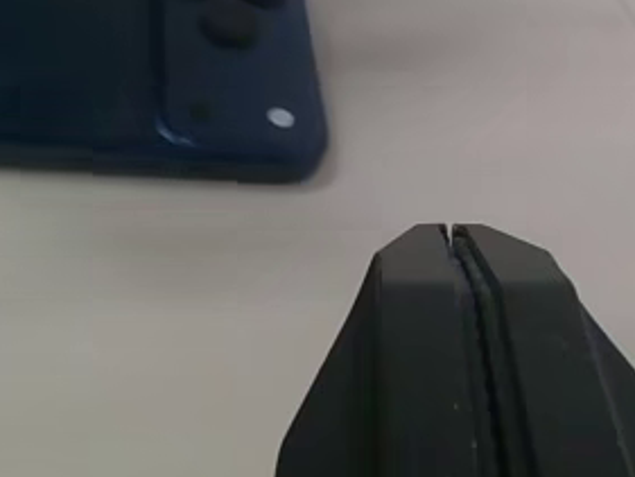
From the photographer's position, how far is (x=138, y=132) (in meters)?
0.214

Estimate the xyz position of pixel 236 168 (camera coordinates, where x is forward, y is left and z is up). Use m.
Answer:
(0.219, 0.020, 0.017)

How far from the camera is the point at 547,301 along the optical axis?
0.236 feet

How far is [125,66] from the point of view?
225 mm

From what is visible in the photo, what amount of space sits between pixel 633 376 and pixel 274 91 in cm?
17.1

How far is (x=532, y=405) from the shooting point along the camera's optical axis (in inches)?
2.53

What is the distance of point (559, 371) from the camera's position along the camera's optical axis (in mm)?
66

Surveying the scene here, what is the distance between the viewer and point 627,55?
11.45 inches

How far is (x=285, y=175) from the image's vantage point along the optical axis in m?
0.224

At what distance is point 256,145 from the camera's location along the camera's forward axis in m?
0.220

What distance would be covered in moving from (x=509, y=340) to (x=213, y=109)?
6.41 inches

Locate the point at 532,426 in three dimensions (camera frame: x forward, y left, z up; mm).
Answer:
(63, -15, -13)

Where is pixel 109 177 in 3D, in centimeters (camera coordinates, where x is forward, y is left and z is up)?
(21.7, 5.0, 1.5)

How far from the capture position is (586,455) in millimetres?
61
